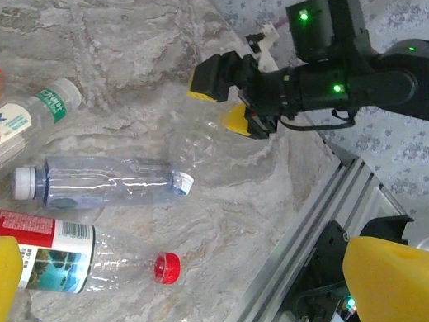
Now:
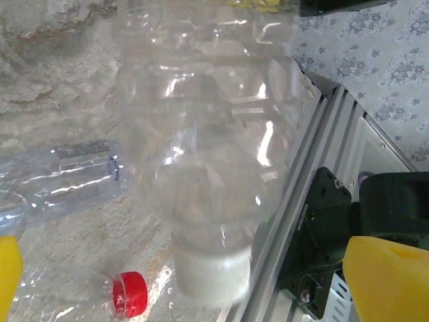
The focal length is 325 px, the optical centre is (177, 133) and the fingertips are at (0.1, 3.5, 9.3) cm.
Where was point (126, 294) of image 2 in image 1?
[166, 264]
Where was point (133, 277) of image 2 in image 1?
[172, 256]
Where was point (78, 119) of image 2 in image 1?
[145, 146]
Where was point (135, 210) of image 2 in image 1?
[176, 217]
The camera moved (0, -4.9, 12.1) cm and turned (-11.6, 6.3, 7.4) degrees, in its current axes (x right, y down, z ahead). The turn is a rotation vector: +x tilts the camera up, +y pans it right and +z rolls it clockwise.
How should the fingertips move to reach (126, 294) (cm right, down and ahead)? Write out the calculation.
Match in image 1: (166, 264)
Lens distortion: small
Without the rotation = (166, 264) rotated by (11.6, -6.3, -7.4) degrees = (144, 196)
Parallax in y = 196 − 294 = -98 px
Pixels from centre = 196 − 133 = 63 px
Depth = (focal length × move down − pixels from centre × move ahead) / parallax = (325 × (-4.9) − 63 × 12.1) / (-98) = (-1592.5 − 762.3) / (-98) = -2354.8 / (-98) = 24.0 cm
Right of the camera = (x − centre x) × depth / focal length = (126 − 177) × 24.0 / 325 = -3.8 cm
Down from the camera = (y − centre y) × depth / focal length = (294 − 133) × 24.0 / 325 = 11.9 cm
From the fingertips = (right, down, depth) − fingertips = (-3.8, 11.9, 24.0) − (0.1, 3.5, 9.3) = (-3.9, 8.4, 14.7) cm
If I closed now, would that point be between the fingertips? no
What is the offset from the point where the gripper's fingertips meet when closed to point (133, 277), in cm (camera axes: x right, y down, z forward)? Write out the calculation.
Match in image 1: (172, 256)
Lens distortion: small
Without the rotation = (172, 256) rotated by (11.6, -6.3, -7.4) degrees = (148, 188)
Parallax in y = 188 − 277 = -89 px
Pixels from centre = 188 − 133 = 55 px
Depth = (focal length × move down − pixels from centre × move ahead) / parallax = (325 × (-4.9) − 55 × 12.1) / (-89) = (-1592.5 − 665.5) / (-89) = -2258 / (-89) = 25.4 cm
Right of the camera = (x − centre x) × depth / focal length = (133 − 177) × 25.4 / 325 = -3.4 cm
Down from the camera = (y − centre y) × depth / focal length = (277 − 133) × 25.4 / 325 = 11.3 cm
From the fingertips = (right, down, depth) − fingertips = (-3.4, 11.3, 25.4) − (0.1, 3.5, 9.3) = (-3.5, 7.8, 16.1) cm
If I closed now, would that point be between the fingertips? no
